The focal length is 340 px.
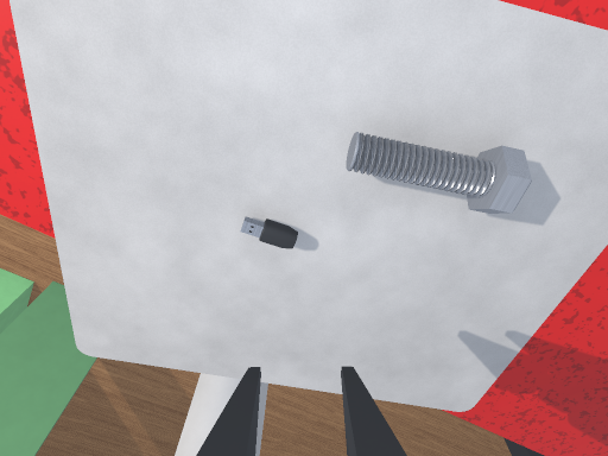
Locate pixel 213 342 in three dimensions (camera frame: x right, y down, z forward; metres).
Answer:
(-0.071, 0.089, 0.267)

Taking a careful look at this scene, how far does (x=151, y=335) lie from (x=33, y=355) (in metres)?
1.32

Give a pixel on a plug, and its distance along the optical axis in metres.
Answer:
(271, 232), 0.198 metres

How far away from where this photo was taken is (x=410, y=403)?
30.3cm

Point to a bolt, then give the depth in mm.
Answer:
(447, 170), 164 mm

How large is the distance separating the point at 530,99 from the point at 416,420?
2183 millimetres

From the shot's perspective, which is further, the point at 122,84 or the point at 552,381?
the point at 552,381

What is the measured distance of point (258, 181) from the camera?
0.640 feet

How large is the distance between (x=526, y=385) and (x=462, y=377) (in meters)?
0.06

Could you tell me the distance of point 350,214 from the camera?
20.5 centimetres

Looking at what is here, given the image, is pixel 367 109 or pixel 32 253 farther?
pixel 32 253

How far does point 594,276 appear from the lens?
8.93 inches

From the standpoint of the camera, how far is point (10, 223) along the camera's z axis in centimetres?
130.9

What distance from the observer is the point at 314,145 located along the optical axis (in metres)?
0.18

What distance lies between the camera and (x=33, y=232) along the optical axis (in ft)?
4.35

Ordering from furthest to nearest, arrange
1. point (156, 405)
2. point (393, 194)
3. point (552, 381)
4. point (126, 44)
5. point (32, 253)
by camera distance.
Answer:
point (156, 405) > point (32, 253) > point (552, 381) > point (393, 194) > point (126, 44)

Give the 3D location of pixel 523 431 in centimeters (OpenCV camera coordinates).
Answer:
(20.8, 19.3, 32.4)

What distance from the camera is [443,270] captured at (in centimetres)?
22.6

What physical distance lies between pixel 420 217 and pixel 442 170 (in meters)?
0.05
